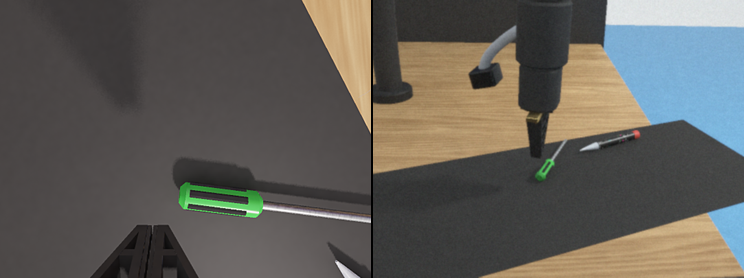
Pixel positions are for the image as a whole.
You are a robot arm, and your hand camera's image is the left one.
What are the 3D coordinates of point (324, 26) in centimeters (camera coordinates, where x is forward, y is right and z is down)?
(13.7, 7.4, -6.0)

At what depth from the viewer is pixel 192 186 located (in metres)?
0.147

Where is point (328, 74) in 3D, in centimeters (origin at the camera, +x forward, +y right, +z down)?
(14.3, 8.0, -3.6)

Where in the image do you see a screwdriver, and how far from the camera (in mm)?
[254,204], 146 mm

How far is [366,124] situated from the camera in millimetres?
152

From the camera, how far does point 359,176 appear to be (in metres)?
0.160

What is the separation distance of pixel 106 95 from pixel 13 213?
3.92 inches

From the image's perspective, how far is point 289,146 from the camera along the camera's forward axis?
15.4 centimetres

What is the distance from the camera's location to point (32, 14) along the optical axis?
130 mm

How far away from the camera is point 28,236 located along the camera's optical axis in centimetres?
16.5

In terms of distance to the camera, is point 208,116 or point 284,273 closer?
point 208,116

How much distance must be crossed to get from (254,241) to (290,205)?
0.037 meters

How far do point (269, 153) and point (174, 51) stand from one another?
82mm

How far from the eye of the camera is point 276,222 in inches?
6.58

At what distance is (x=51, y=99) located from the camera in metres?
0.142

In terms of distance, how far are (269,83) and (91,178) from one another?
12.0 centimetres
